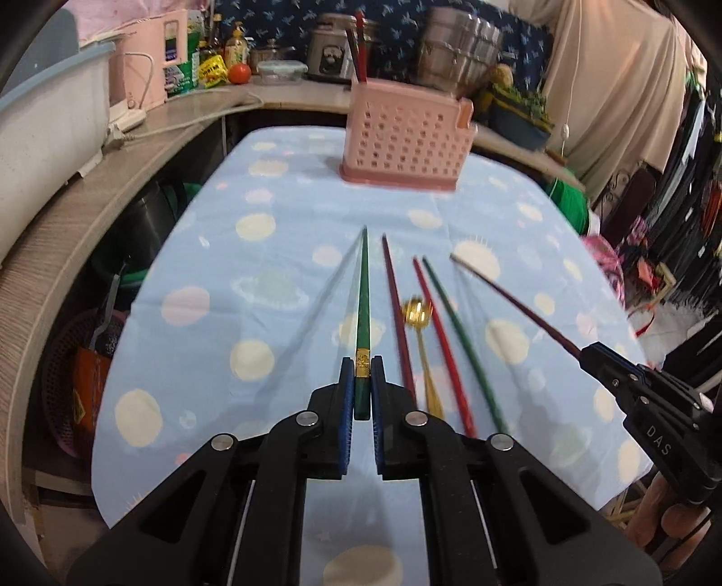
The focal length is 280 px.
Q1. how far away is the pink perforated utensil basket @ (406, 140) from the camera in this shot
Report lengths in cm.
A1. Approx. 32.9 centimetres

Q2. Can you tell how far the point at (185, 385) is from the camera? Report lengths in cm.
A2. Approx. 16.8 centimetres

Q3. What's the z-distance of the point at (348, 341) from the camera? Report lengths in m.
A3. Approx. 0.218 metres

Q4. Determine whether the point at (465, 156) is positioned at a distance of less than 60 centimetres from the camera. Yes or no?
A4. Yes

